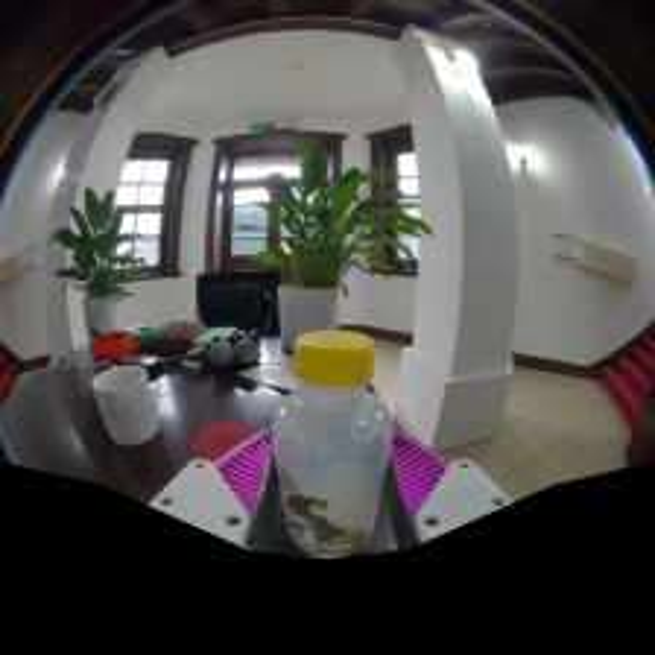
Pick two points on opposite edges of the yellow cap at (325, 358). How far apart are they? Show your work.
Real size ≈ 3.1 cm
Endpoints: (296, 358), (372, 358)
Size in pixels = 372 − 296 = 76 px
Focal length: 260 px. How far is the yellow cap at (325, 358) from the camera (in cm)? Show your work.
Depth = focal length × real size / size in pixels = 260 × 3.1 / 76 = 10.6 cm
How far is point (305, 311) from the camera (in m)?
0.607
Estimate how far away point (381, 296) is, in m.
3.444
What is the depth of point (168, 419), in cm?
29.9
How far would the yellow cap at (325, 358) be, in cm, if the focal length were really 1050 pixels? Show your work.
Depth = focal length × real size / size in pixels = 1050 × 3.1 / 76 = 42.8 cm
